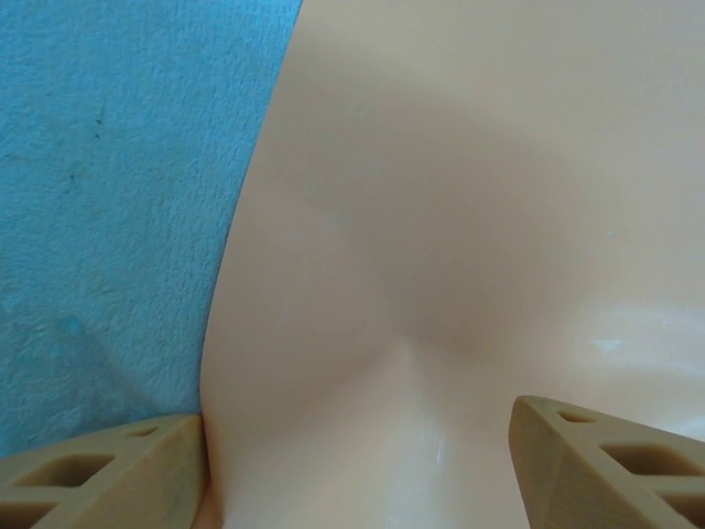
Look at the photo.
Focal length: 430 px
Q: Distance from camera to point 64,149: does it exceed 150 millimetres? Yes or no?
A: No.
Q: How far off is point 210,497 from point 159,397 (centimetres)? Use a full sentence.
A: The Euclidean distance from point 159,397 to point 210,497 measures 2.8 centimetres.
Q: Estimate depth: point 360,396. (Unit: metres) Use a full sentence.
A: The camera sees point 360,396 at a depth of 0.109 metres.
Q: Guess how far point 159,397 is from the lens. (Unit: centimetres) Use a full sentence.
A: Relative to the camera, point 159,397 sits at a depth of 8.7 centimetres.
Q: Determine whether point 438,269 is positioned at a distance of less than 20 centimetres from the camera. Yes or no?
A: Yes.
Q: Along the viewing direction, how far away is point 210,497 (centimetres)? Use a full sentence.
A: The camera is separated from point 210,497 by 9.5 centimetres.
